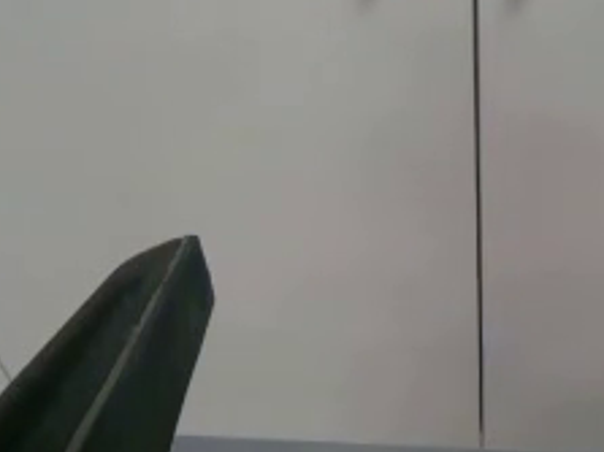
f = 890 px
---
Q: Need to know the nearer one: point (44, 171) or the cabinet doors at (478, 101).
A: The cabinet doors at (478, 101).
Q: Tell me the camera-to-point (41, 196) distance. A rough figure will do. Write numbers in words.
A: Sixty-three centimetres.
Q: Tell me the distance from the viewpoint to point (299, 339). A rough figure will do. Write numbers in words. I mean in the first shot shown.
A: Sixty-seven centimetres.
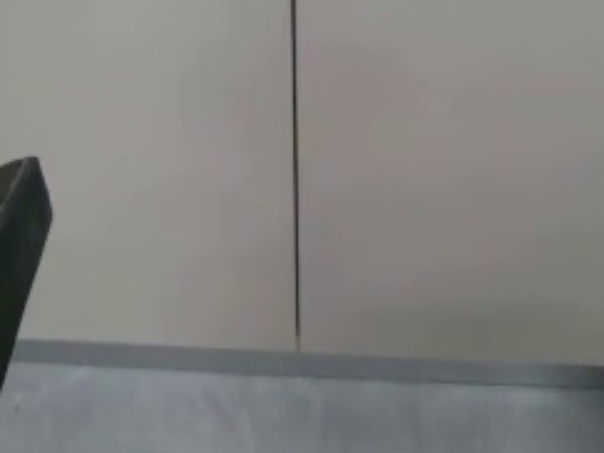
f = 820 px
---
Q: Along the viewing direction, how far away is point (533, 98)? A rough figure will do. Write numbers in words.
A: Fifty-four centimetres.
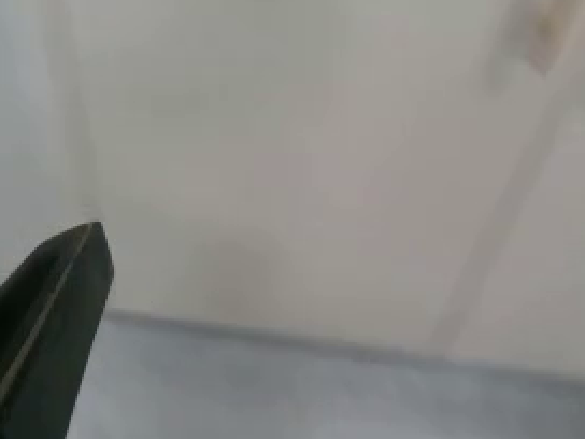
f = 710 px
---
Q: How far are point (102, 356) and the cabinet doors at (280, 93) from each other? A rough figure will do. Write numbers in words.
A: Forty-eight centimetres.
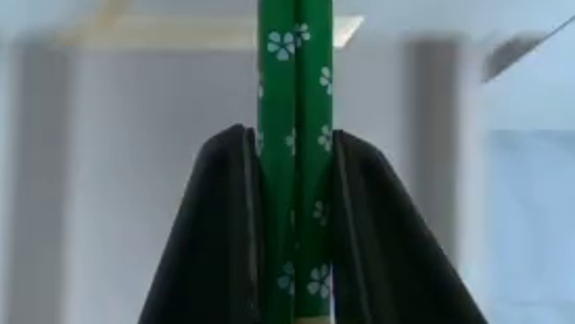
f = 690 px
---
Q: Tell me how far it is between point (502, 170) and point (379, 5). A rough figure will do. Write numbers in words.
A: Sixty-four centimetres.
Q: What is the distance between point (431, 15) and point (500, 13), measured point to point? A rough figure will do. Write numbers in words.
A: Three centimetres.
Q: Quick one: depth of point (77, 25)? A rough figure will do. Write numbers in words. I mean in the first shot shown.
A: Fifty-four centimetres.
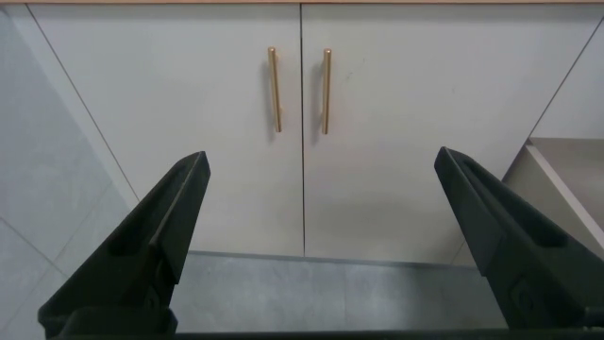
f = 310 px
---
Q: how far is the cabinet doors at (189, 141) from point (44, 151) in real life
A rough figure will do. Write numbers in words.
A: Twenty-three centimetres.
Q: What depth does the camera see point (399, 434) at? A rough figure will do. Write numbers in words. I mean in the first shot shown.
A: Seventy-two centimetres.
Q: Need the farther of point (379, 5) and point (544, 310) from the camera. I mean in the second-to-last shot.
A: Point (544, 310).
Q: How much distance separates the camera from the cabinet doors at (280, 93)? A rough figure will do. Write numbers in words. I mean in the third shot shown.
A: Fifty-seven centimetres.
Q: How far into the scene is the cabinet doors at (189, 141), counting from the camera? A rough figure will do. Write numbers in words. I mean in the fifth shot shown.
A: Fifty-eight centimetres.
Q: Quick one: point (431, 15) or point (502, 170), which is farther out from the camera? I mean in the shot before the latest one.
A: Point (502, 170).
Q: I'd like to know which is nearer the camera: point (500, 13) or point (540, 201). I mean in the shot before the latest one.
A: Point (500, 13).
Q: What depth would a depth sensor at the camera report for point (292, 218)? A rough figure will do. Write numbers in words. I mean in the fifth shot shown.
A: Seventy-three centimetres.
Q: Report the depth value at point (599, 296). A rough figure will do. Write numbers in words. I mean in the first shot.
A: Fifty-eight centimetres.
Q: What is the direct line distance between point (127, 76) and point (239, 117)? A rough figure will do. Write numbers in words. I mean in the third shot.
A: Nine centimetres.
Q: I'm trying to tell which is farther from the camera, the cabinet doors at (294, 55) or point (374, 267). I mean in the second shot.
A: Point (374, 267).
